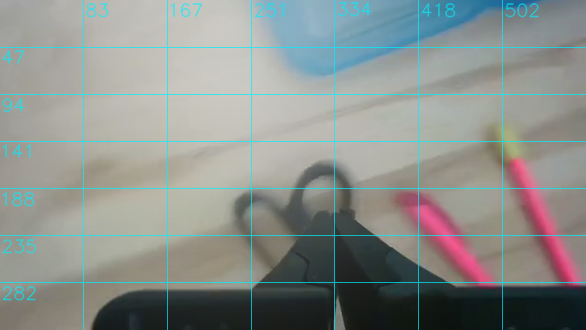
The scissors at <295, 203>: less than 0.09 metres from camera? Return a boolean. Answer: False
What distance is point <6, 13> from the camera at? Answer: 0.192 metres
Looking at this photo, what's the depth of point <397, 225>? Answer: 0.185 metres
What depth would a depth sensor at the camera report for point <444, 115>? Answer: 0.192 metres
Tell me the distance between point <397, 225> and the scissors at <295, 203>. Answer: 0.064 metres
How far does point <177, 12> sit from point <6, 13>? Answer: 0.103 metres
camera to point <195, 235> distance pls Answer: 0.182 metres
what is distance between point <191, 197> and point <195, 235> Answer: 0.022 metres
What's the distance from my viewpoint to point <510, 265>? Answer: 0.183 metres
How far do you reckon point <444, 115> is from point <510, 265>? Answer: 0.099 metres
